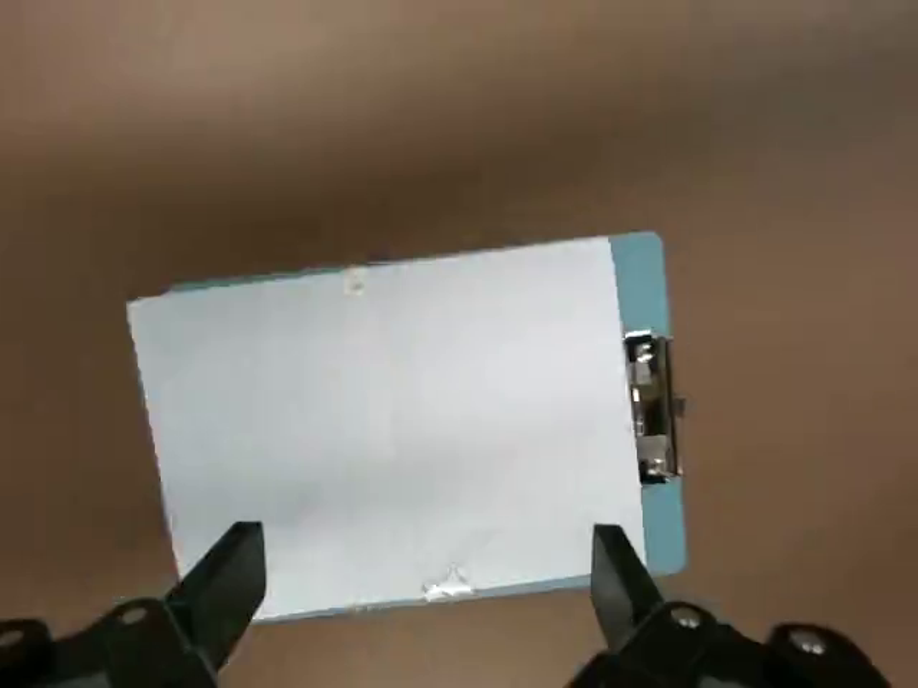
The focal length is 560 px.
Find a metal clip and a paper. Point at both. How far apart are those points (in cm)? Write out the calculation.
Metal clip: pixel (654, 404), depth ≈ 34.8 cm
Paper: pixel (419, 422), depth ≈ 35.0 cm
Offset across the image ≈ 14.8 cm
Depth offset = 35.0 - 34.8 = 0.2 cm
Straight-line distance = √(offset across the image² + depth offset²) = √(14.8² + 0.2²) = 14.8 cm
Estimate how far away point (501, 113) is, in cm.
33.8
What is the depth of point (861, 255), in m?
0.349
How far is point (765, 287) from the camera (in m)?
0.349
